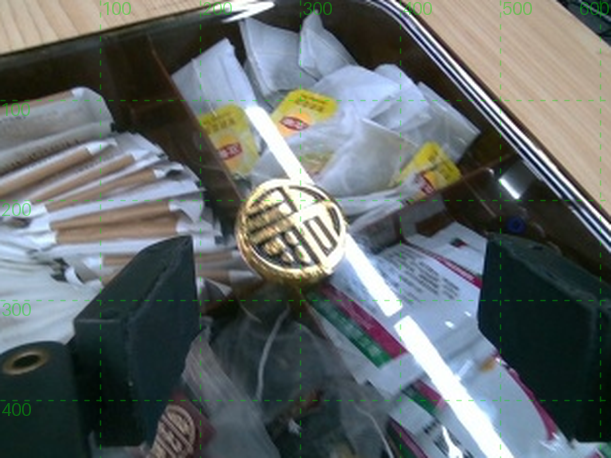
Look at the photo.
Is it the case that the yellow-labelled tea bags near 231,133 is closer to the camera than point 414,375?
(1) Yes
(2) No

2

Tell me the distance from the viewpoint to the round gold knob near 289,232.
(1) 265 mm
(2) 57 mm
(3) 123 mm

3

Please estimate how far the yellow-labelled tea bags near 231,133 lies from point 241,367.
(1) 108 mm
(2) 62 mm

1

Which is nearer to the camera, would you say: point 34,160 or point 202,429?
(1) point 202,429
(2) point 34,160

1

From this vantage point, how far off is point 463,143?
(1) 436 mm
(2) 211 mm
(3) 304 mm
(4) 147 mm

2

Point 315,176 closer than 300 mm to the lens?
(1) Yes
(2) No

1

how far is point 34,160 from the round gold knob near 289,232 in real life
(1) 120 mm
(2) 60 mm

1

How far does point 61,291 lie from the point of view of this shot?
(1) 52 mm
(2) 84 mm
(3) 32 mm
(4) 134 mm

4

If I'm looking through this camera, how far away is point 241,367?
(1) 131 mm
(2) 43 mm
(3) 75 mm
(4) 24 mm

1

